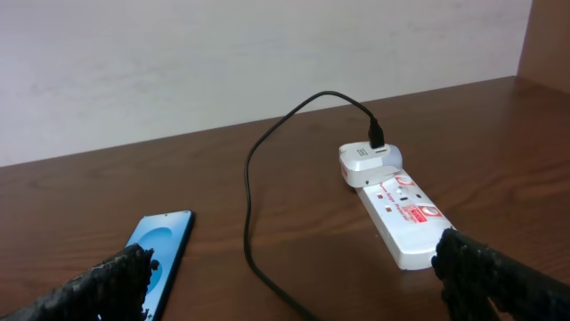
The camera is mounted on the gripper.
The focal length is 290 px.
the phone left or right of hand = left
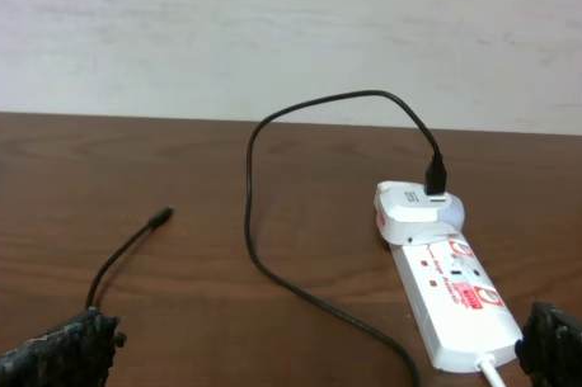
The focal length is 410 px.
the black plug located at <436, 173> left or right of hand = right
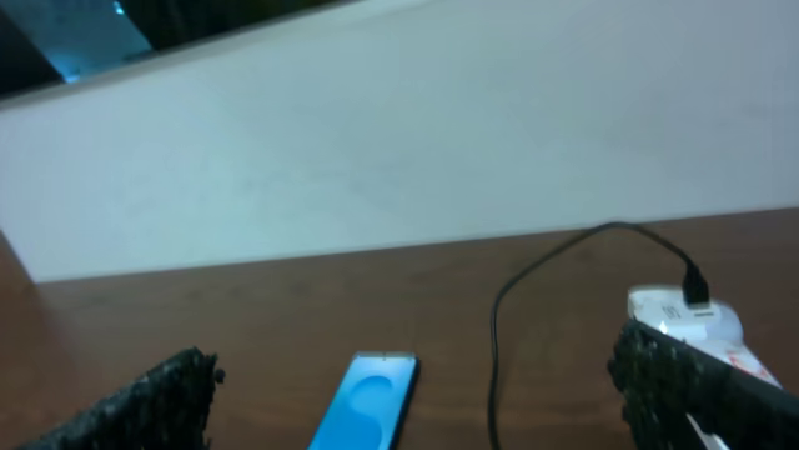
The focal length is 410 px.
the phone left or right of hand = left
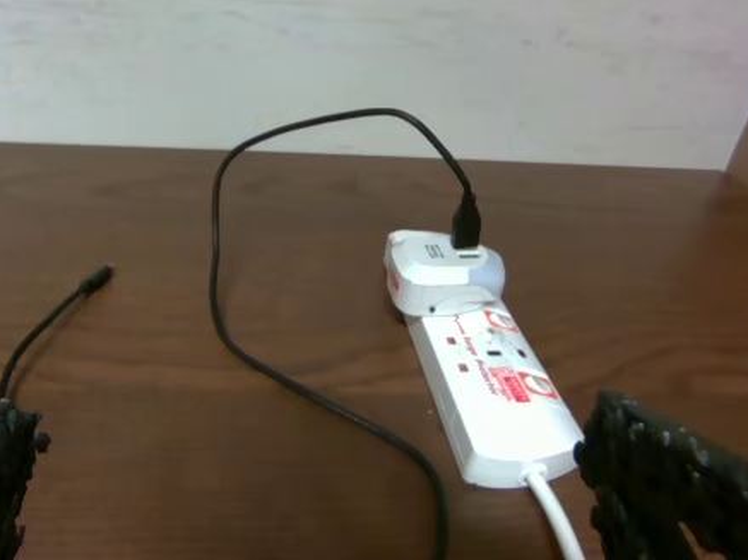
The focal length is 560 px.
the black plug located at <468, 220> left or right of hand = right
